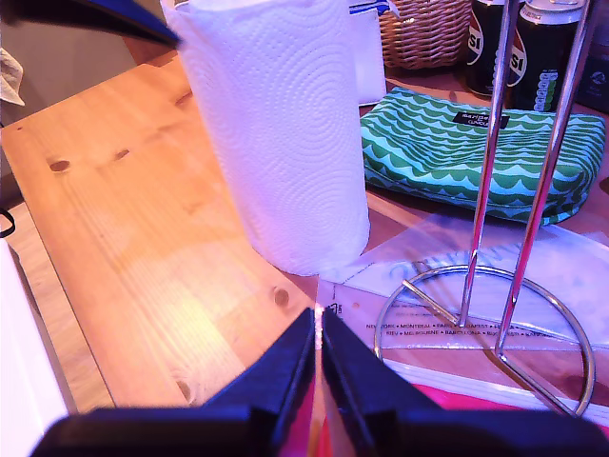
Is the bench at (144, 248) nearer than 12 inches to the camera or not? no
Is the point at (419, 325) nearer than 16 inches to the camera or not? yes
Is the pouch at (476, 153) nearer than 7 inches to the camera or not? no
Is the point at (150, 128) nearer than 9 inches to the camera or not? no
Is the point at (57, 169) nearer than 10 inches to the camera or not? no
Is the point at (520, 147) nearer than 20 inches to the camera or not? yes
